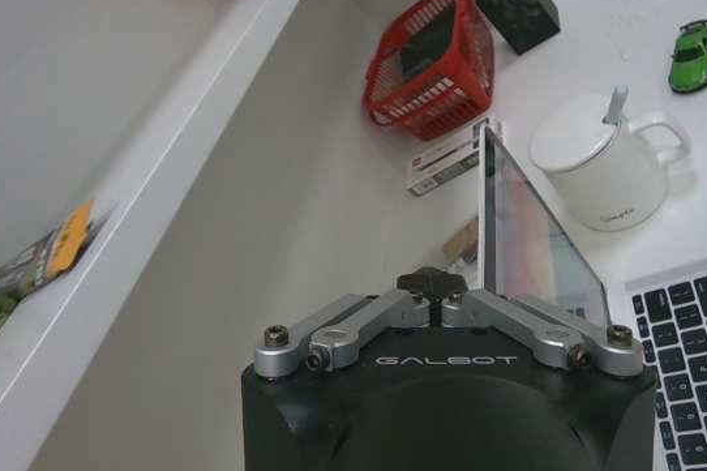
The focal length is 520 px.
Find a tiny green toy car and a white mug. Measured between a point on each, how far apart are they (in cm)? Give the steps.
Tiny green toy car: pixel (698, 41), depth ≈ 49.5 cm
White mug: pixel (608, 174), depth ≈ 41.2 cm
Difference in the image plane ≈ 17.6 cm
Depth difference = 49.5 - 41.2 = 8.3 cm
Distance = √(difference in the image plane² + depth difference²) = √(17.6² + 8.3²) = 19.5 cm
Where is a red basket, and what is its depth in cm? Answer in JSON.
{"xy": [449, 93], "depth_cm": 69.3}
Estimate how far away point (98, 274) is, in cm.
18.5
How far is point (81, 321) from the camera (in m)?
0.175
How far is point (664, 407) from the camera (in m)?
0.335
